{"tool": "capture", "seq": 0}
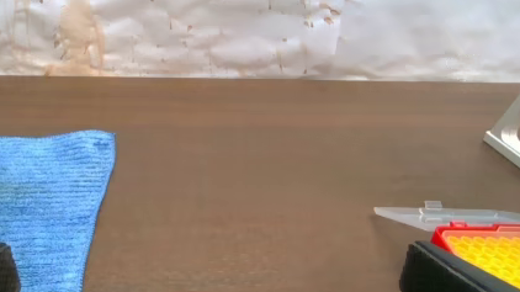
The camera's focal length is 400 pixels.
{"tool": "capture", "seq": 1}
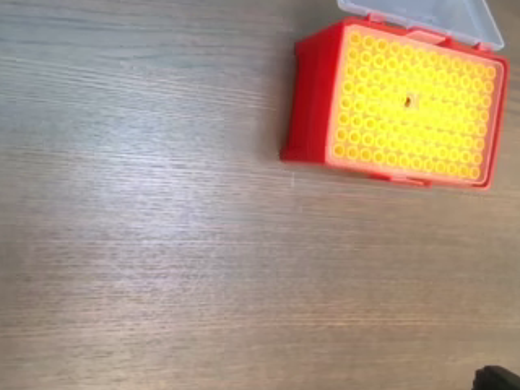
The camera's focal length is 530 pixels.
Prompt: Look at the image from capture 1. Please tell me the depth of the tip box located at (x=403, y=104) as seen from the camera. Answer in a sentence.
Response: It's about 337 mm away.

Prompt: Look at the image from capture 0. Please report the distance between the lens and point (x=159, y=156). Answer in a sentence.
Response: It's about 422 mm away.

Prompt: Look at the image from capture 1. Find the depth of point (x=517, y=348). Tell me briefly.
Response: About 482 mm from the camera.

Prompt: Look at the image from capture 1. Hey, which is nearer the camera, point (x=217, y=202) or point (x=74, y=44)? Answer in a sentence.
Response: Point (x=74, y=44) is in front.

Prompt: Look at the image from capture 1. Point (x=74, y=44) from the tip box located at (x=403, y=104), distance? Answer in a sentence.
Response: The distance is about 204 mm.

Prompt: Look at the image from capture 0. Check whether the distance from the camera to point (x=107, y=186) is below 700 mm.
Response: Yes

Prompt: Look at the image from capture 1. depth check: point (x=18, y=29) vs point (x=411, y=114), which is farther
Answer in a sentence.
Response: Point (x=411, y=114) is further.

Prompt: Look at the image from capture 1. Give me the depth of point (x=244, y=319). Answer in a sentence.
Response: Point (x=244, y=319) sits about 365 mm away.

